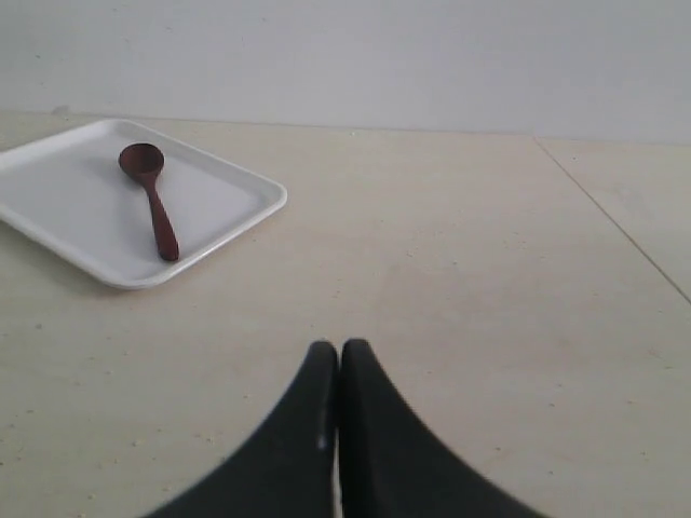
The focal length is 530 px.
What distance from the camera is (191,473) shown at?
0.925ft

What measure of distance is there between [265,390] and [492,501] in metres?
0.285

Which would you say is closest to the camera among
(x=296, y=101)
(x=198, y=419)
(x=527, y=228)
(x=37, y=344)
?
(x=198, y=419)

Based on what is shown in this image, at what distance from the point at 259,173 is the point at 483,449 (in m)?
0.359

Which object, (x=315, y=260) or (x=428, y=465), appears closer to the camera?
(x=428, y=465)

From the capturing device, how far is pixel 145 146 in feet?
1.762

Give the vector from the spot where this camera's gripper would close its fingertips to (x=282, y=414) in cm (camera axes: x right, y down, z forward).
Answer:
(-0.9, -0.4, -3.6)

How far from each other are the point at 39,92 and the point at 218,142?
0.704 ft

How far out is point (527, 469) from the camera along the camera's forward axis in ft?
1.003

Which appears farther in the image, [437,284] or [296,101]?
[296,101]

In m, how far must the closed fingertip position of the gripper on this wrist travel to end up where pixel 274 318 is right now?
0.271

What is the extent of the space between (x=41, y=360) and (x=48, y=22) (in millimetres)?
413

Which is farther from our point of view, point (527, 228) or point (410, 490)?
point (527, 228)

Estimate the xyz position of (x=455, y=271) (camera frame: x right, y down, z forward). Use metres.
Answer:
(0.096, 0.030, 0.458)

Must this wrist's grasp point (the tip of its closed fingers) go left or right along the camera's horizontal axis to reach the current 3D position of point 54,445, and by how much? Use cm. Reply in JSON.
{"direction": "left", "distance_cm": 15.3}

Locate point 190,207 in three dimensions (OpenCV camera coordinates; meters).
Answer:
(-0.141, -0.026, 0.492)

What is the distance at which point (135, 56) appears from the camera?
1.991 ft

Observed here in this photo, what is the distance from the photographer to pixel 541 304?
0.433 m

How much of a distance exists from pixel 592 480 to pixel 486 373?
0.086 metres

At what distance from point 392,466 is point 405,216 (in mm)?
461

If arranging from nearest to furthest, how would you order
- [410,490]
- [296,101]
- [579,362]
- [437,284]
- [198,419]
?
[410,490] < [198,419] < [579,362] < [437,284] < [296,101]

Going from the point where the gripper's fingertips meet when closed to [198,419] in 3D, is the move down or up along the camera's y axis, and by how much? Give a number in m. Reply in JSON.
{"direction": "down", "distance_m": 0.074}

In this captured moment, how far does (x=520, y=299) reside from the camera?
0.436 metres

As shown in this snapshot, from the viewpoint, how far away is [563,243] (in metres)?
0.517

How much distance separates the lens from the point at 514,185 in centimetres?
60.9

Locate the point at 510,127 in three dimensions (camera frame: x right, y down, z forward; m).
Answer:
(0.225, -0.146, 0.719)

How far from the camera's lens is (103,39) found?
592mm
